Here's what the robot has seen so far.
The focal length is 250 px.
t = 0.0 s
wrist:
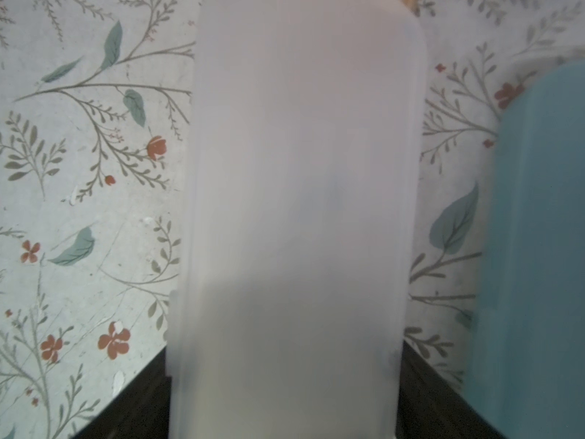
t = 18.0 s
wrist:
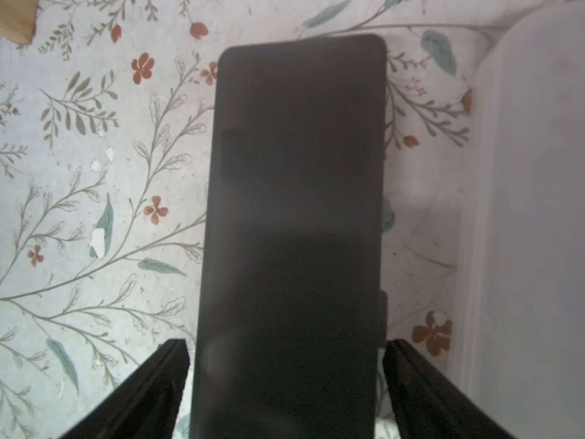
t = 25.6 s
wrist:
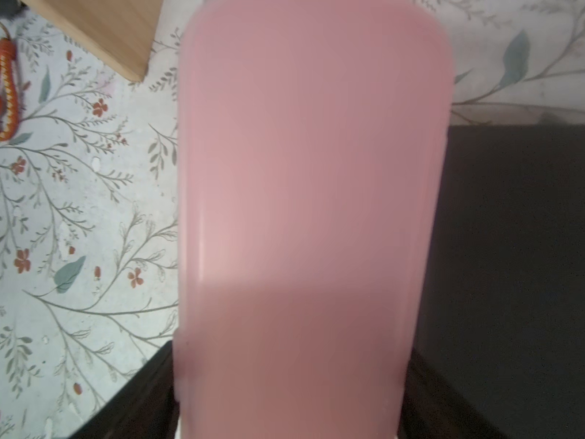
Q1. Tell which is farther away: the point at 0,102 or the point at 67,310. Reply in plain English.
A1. Of the point at 0,102 and the point at 67,310, the one with the larger depth is the point at 0,102.

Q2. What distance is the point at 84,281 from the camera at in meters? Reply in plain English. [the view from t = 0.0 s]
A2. The point at 84,281 appears at a camera distance of 0.13 metres.

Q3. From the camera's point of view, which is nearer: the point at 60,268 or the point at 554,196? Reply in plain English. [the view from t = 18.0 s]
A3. Looking at the point at 60,268 and the point at 554,196, the camera sits closer to the point at 554,196.

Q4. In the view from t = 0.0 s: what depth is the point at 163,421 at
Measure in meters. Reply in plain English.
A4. The z-distance from the camera to the point at 163,421 is 0.08 metres.

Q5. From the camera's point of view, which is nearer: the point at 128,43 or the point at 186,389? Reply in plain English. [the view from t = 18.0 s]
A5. Of the point at 186,389 and the point at 128,43, the one nearer the lens is the point at 186,389.

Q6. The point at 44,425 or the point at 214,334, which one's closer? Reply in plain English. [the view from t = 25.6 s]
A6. Out of the point at 214,334 and the point at 44,425, closest to the camera is the point at 214,334.

